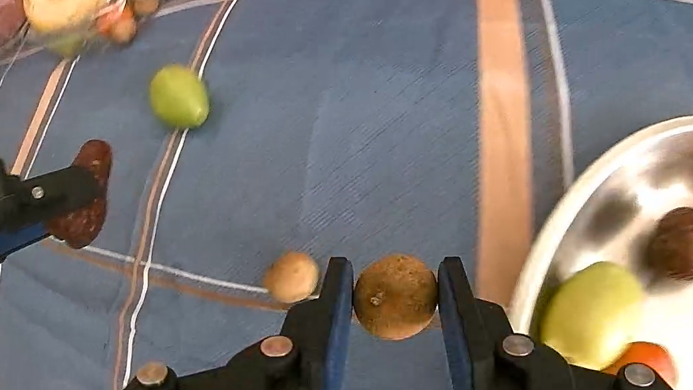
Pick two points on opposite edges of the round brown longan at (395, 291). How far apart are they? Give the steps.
Actual size ≈ 2.6 cm
Edges: (395, 253), (395, 340)
Size in pixels = 340 - 253 = 87 px
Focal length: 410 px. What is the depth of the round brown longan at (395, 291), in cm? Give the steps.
Distance from the camera = focal length · actual size / size in pixels = 410 · 2.6 / 87 = 12.3 cm
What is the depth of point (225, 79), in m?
0.263
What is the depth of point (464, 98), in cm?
22.1
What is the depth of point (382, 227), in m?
0.202
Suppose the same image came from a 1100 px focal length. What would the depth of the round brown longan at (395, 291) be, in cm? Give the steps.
Distance from the camera = focal length · actual size / size in pixels = 1100 · 2.6 / 87 = 32.9 cm
